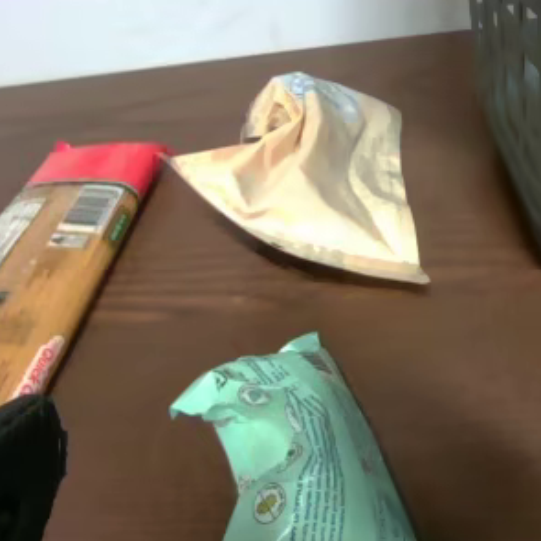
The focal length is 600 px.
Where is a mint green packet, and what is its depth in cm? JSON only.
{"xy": [316, 490], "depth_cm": 19.8}
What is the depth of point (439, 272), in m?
0.342
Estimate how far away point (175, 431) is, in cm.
27.8
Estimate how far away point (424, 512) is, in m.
0.237
